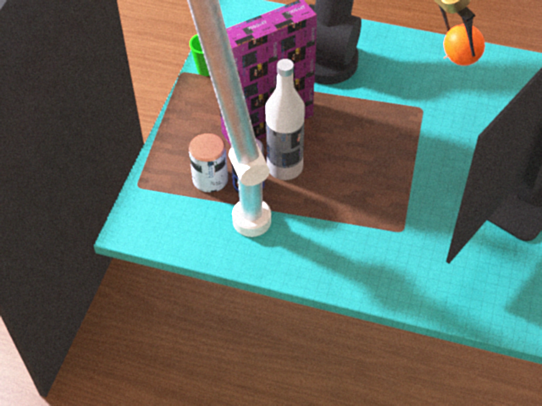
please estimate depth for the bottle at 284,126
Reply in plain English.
Depth: 5.9 ft.
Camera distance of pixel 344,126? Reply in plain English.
6.6 ft or so.
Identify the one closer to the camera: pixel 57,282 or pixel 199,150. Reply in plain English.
It's pixel 199,150.
